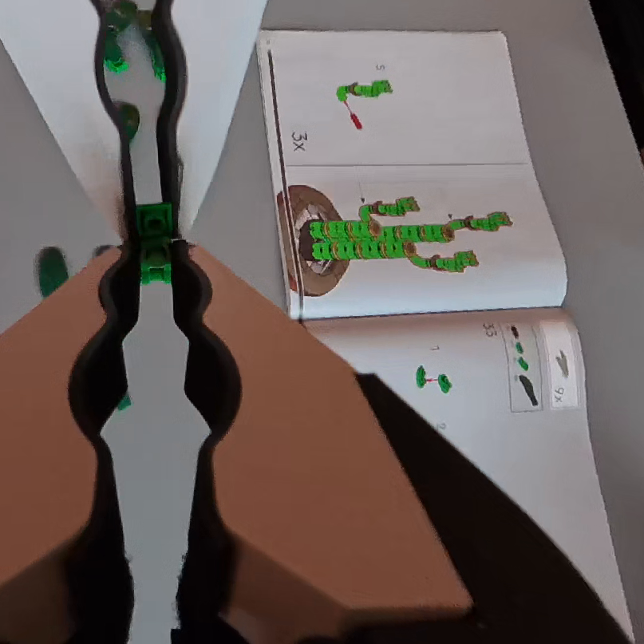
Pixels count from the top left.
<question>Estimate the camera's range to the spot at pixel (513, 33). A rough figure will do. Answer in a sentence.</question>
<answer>Seen from the camera, the spot at pixel (513, 33) lies at a depth of 0.49 metres.</answer>
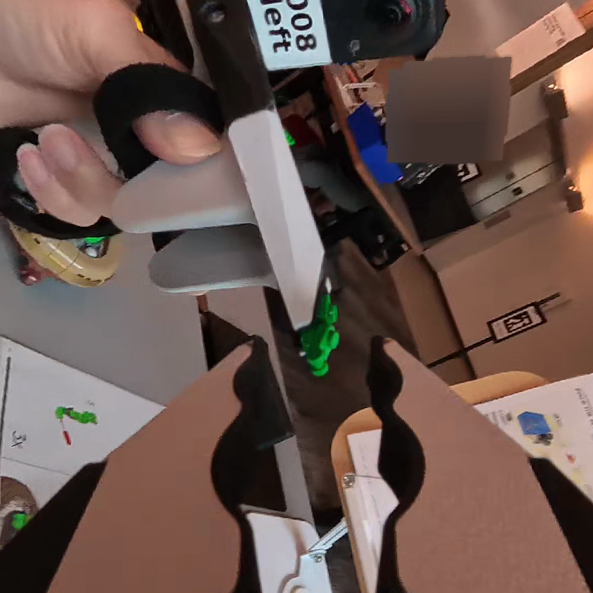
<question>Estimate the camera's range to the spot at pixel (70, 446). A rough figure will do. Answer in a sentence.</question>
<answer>Seen from the camera, the spot at pixel (70, 446) lies at a depth of 0.44 metres.</answer>
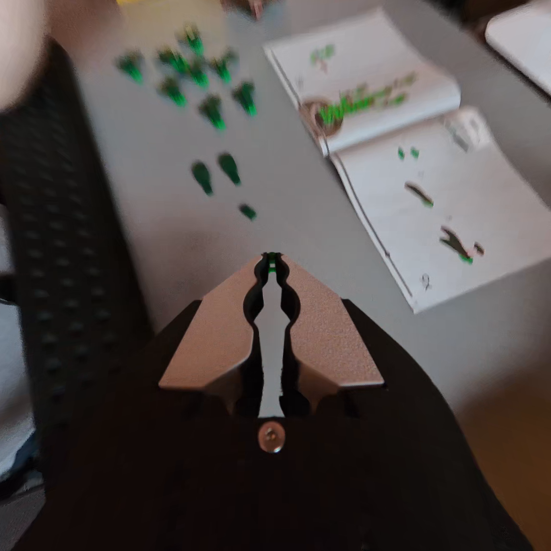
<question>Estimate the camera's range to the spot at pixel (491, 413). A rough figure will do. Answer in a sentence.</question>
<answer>Seen from the camera, the spot at pixel (491, 413) lies at a depth of 0.18 metres.</answer>
